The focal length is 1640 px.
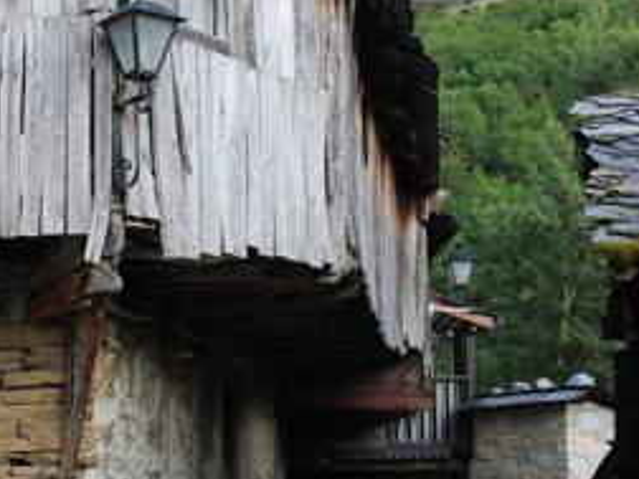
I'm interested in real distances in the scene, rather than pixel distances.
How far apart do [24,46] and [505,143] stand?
29.1m

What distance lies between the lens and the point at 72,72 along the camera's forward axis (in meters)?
8.11

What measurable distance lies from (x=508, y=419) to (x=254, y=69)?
12160 mm

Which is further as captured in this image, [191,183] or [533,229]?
[533,229]

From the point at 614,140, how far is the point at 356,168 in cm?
168

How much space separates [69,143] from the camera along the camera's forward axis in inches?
316

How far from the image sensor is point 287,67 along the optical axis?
944 centimetres

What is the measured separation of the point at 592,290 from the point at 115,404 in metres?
21.6

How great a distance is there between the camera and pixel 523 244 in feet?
99.2

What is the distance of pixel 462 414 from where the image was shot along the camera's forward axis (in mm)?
21084

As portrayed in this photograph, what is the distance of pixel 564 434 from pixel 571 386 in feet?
2.23

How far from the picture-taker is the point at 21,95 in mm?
8140

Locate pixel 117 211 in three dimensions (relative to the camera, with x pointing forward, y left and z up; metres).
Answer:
(7.91, 0.98, 0.14)

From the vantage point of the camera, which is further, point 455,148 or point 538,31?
point 538,31

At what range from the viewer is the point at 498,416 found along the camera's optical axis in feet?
67.8

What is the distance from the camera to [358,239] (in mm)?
10259

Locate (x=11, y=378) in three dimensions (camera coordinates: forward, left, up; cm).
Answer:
(862, 162, -73)

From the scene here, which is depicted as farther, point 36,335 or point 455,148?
point 455,148

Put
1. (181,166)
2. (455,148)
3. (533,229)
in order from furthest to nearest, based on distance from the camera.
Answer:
(455,148) > (533,229) > (181,166)

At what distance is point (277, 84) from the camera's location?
925cm

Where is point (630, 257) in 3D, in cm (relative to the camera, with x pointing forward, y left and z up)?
(800, -151, -9)

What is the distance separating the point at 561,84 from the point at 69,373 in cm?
3156

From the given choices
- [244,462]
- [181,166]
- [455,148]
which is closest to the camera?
[181,166]
